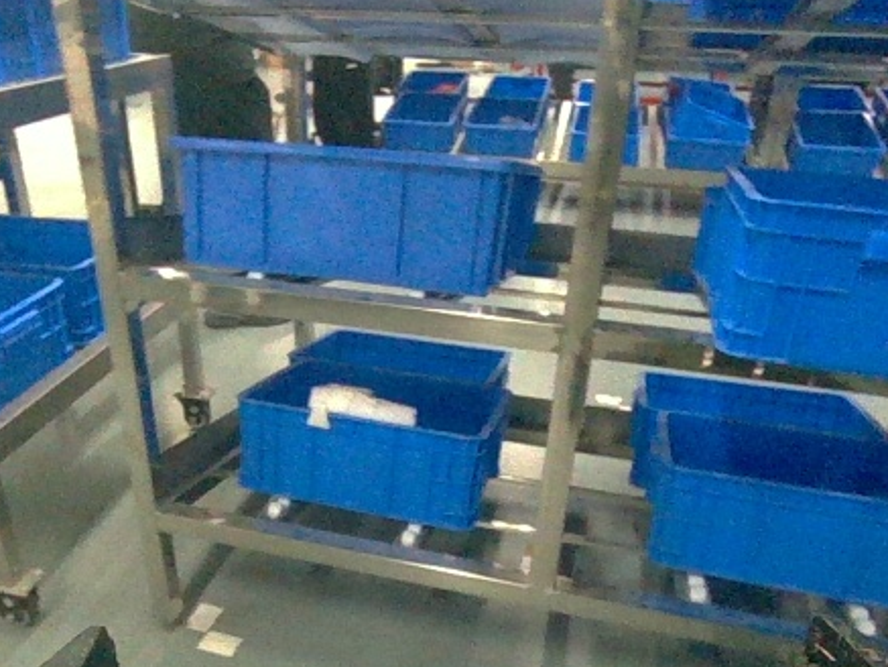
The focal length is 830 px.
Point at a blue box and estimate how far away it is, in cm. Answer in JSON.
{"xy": [431, 222], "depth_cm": 105.6}
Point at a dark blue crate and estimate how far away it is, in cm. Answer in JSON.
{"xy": [850, 521], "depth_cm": 115.3}
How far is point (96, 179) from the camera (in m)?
1.081
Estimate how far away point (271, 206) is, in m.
1.106
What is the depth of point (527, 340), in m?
1.020
